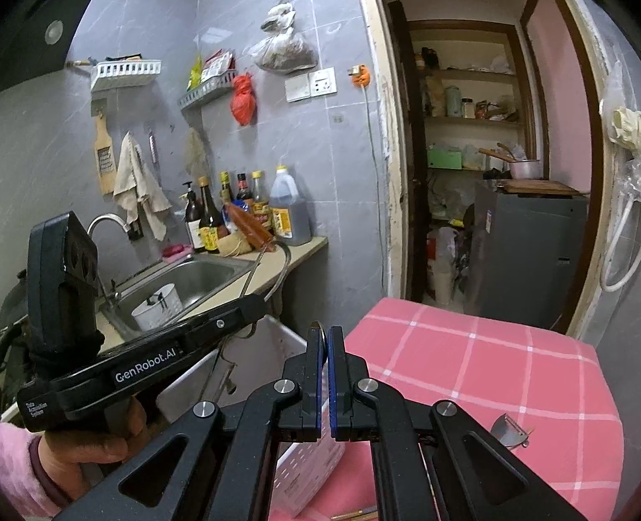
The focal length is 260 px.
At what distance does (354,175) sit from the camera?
73.2 cm

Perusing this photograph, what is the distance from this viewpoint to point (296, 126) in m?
0.741

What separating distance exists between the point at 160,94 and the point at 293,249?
825 millimetres

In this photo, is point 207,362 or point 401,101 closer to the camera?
point 207,362

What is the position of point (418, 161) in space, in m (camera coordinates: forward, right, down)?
(1.396, 0.591, -0.602)

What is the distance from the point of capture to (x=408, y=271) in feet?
2.846

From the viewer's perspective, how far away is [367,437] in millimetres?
64

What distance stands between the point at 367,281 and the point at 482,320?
0.500m

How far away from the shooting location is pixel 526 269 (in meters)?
0.867

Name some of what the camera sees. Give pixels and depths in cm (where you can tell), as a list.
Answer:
- sink (192, 280): 82.4 cm
- steel peeler (510, 431)
- white perforated basket (309, 464): 15.3 cm
- spoon (318, 323)
- grey fridge (527, 255): 84.6 cm

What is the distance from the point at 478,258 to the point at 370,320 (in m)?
1.079

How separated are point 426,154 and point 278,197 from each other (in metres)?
1.178

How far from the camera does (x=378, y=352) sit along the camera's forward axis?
371mm

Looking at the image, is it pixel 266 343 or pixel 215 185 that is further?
pixel 215 185

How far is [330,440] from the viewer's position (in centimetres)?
17.9

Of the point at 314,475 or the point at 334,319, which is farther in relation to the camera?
the point at 334,319

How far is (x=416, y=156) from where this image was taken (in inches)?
53.79

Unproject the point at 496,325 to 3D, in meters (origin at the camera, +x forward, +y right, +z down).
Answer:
(0.351, 0.298, 0.107)
